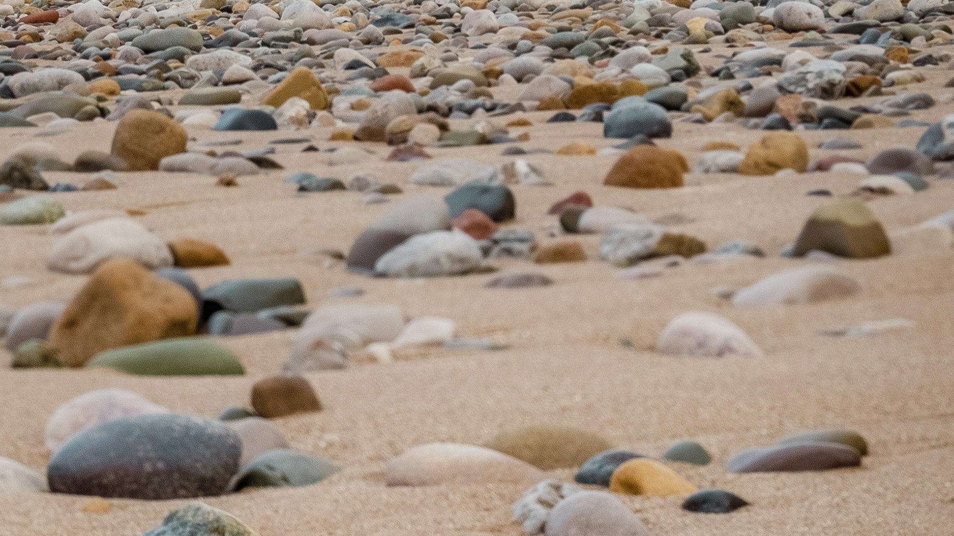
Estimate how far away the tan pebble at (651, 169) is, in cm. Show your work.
Edges: (609, 171), (688, 170)
Actual size ≈ 18.1 cm
Apparent size = sqrt((688 - 609)^2 + (171 - 170)^2) = 79 px
Focal length ≈ 1510 px
Depth = focal length * actual size / apparent size = 1510 * 18.1 / 79 = 346.0 cm
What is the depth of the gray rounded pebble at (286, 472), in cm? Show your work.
Edges: (240, 473), (341, 467)
Actual size ≈ 13.5 cm
Apparent size = sqrt((341 - 240)^2 + (473 - 467)^2) = 101 px
Depth = focal length * actual size / apparent size = 1510 * 13.5 / 101 = 201.8 cm
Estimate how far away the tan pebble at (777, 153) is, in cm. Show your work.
Edges: (738, 165), (808, 164)
Actual size ≈ 16.2 cm
Apparent size = sqrt((808 - 738)^2 + (165 - 164)^2) = 70 px
Depth = focal length * actual size / apparent size = 1510 * 16.2 / 70 = 349.5 cm
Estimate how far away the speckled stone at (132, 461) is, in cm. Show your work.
Edges: (52, 456), (241, 455)
Actual size ≈ 24.7 cm
Apparent size = sqrt((241 - 52)^2 + (456 - 455)^2) = 189 px
Depth = focal length * actual size / apparent size = 1510 * 24.7 / 189 = 197.3 cm
